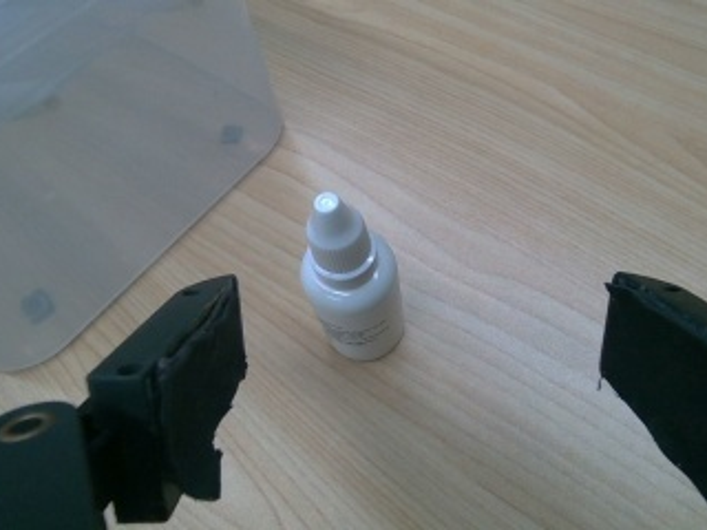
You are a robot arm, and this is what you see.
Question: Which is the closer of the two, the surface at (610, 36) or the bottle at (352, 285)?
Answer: The bottle at (352, 285).

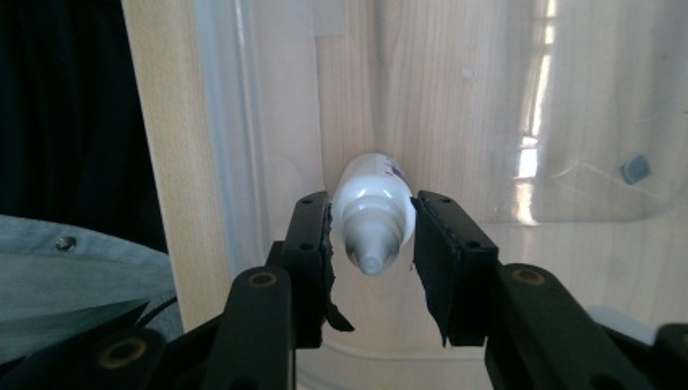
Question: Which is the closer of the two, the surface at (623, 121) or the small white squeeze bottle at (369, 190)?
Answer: The small white squeeze bottle at (369, 190).

